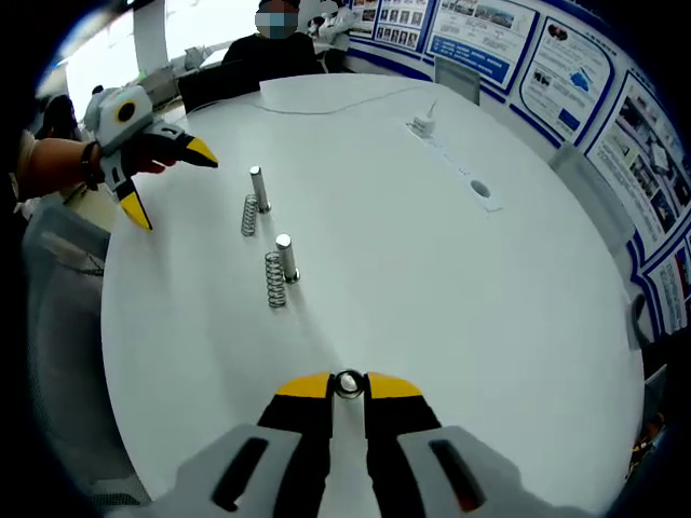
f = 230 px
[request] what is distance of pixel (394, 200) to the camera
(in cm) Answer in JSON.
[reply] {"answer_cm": 27.6}
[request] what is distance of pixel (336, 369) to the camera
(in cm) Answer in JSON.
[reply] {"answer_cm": 17.2}
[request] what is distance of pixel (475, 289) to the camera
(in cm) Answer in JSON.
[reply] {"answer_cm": 22.5}
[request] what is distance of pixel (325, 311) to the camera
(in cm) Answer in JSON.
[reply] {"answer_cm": 19.6}
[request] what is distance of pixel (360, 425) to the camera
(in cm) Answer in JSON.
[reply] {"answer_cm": 15.0}
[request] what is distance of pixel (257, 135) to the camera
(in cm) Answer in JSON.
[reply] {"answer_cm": 32.8}
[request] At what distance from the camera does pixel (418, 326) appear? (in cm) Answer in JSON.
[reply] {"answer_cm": 19.8}
